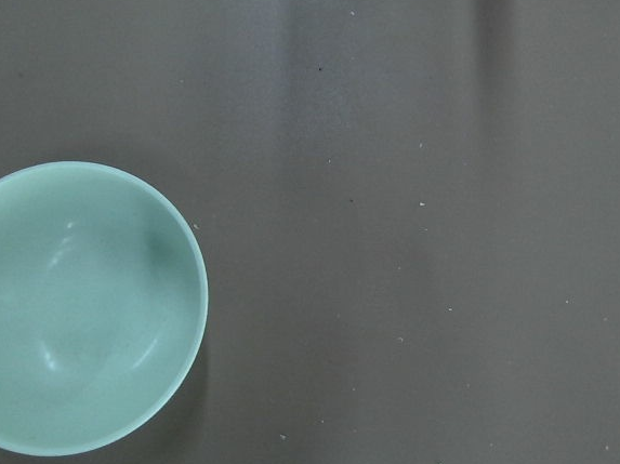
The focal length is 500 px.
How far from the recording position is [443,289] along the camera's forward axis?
29.3 cm

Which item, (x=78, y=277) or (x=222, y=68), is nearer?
(x=78, y=277)

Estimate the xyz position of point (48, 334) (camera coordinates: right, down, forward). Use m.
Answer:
(-0.142, 0.056, 0.270)

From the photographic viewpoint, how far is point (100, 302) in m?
0.28

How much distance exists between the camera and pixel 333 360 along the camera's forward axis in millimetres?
284

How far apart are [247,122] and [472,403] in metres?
0.21

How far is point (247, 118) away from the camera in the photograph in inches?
12.00

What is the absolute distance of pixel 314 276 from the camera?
291 mm

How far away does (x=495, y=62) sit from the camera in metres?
0.32

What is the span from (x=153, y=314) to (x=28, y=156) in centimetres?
12.2

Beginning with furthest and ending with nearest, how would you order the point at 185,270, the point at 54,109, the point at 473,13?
1. the point at 473,13
2. the point at 54,109
3. the point at 185,270

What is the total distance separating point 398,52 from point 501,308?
0.17 meters

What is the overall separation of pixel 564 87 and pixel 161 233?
261 mm

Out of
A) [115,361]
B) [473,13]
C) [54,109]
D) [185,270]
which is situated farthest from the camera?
[473,13]

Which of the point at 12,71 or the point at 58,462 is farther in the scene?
the point at 12,71

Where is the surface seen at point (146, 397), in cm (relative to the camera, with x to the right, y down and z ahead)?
(-7.8, 7.9, 23.8)

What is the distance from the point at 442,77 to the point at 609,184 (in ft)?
0.40

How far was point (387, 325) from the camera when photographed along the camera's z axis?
289mm

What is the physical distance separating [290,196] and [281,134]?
0.04 metres

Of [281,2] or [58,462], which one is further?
[281,2]

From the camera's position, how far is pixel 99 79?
30.5 cm

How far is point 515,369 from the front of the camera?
0.944 feet

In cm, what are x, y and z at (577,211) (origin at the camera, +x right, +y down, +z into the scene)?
(16.2, -1.2, 30.4)
